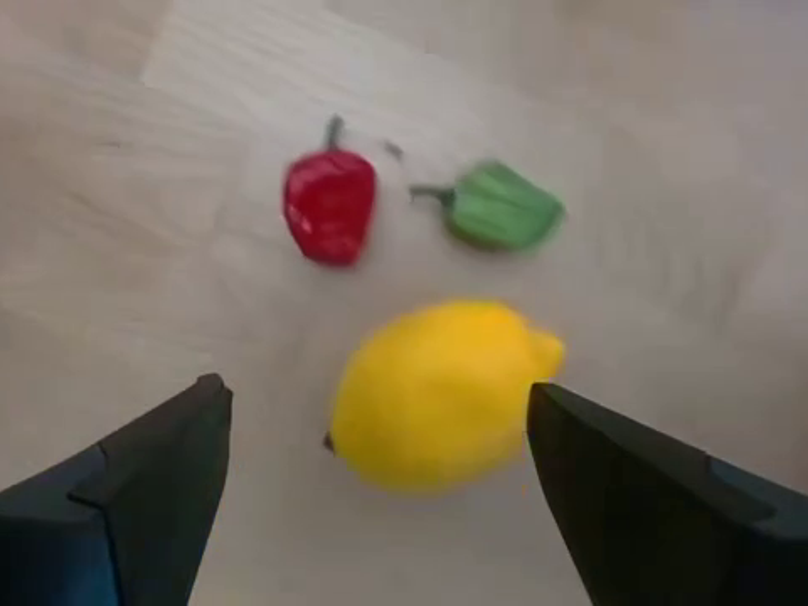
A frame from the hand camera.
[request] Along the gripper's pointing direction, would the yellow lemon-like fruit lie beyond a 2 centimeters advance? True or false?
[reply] True
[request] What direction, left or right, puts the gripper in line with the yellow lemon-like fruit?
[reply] Right
